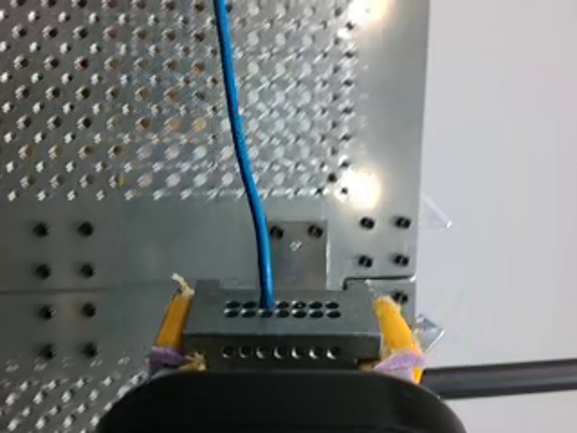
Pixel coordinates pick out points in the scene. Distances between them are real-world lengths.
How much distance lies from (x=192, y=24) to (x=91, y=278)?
0.197 m

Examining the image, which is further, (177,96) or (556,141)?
(556,141)

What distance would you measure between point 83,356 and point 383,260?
0.791 ft

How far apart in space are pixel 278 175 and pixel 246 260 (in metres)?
0.069

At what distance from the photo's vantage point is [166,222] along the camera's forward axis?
0.401m

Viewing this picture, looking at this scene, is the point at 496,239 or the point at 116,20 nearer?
the point at 116,20

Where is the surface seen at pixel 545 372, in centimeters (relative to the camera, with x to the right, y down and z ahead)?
(23.7, 14.4, 50.6)

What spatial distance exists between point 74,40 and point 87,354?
22.6 centimetres

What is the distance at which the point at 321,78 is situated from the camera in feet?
1.342

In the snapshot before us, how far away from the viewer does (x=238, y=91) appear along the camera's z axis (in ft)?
1.309

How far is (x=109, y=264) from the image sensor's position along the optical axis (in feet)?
1.303

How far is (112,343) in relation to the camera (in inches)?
15.92

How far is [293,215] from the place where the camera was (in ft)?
1.366

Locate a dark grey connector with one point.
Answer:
[280,347]

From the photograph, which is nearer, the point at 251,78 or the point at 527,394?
the point at 251,78

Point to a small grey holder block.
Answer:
[298,253]

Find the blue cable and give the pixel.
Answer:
[242, 154]

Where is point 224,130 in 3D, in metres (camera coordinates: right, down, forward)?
(-0.047, -0.063, 0.401)

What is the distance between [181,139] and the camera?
0.396 metres

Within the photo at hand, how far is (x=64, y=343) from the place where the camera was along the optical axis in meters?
0.398
